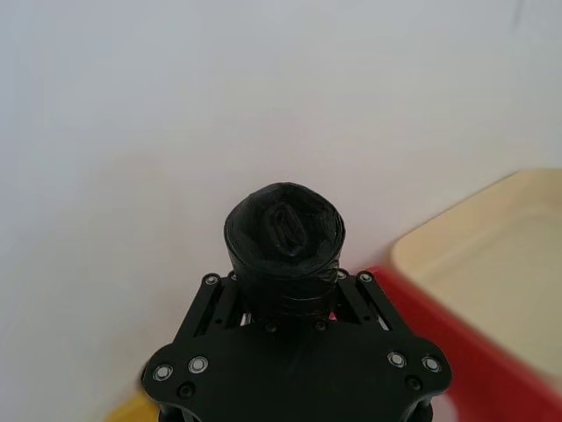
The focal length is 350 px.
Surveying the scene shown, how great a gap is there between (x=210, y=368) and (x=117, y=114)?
0.237 m

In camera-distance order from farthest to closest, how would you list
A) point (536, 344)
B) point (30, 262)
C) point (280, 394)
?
point (536, 344), point (30, 262), point (280, 394)

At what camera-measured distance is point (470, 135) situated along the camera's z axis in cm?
46.3

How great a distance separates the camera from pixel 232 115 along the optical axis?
0.311m

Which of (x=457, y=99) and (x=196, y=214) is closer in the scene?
(x=196, y=214)

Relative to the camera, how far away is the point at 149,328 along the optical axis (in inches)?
14.07

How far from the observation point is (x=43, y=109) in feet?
0.815

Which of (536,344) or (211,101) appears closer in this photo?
(211,101)

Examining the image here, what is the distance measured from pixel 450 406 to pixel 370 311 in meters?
0.293

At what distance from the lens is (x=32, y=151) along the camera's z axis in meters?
0.255

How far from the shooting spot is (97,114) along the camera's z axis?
26.5 cm

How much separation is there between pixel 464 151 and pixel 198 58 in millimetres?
377

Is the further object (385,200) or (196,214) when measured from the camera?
(385,200)

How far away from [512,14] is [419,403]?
45.9 centimetres

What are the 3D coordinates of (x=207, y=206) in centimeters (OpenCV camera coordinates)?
(-7.1, -0.6, 33.7)

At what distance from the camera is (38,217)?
272mm

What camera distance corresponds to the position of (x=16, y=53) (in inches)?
9.05

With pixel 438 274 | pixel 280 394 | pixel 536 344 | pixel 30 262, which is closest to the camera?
pixel 280 394

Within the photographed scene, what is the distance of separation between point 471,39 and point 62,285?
0.485m

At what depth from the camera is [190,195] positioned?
32.5 cm

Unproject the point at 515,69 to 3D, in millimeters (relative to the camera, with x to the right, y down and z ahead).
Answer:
(300, -181, 435)

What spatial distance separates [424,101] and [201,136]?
0.263m

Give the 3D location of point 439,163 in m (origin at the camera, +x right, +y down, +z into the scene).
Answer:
(0.214, -0.066, 0.463)
